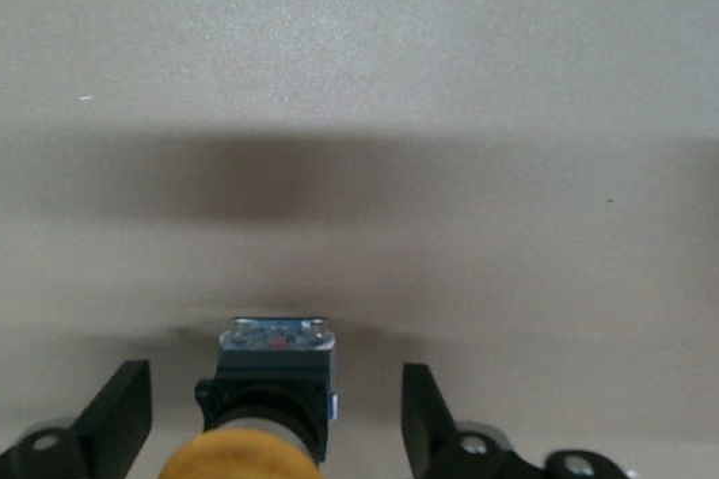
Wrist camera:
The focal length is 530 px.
(1) how much left or right till im lined up with the yellow cap @ (232, 472)
Solution: 6 millimetres left
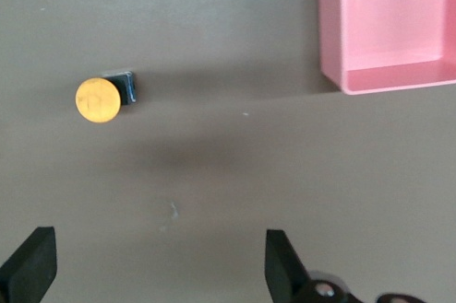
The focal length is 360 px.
(2) how much left or right till im lined up with the yellow cap @ (98, 96)
1: 64 millimetres left
2: 64 millimetres right
Solution: 1: 64 millimetres left
